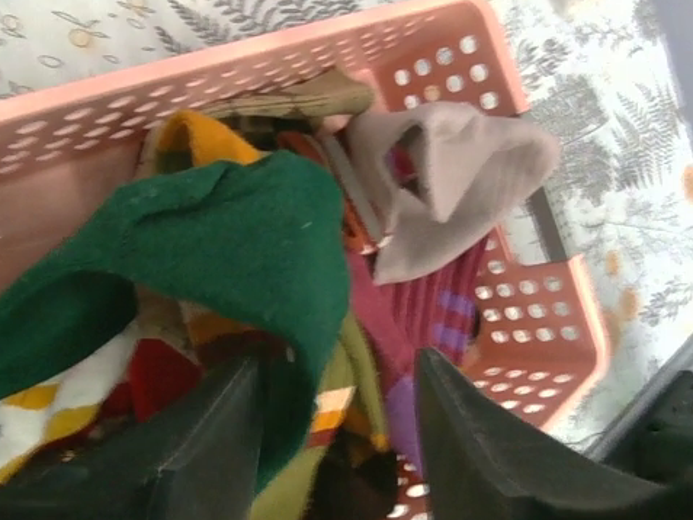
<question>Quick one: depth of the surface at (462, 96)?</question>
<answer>12.9 inches</answer>
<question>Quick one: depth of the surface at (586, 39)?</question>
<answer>20.3 inches</answer>
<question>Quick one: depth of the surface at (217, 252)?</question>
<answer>5.1 inches</answer>
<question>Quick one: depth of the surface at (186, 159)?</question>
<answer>8.2 inches</answer>
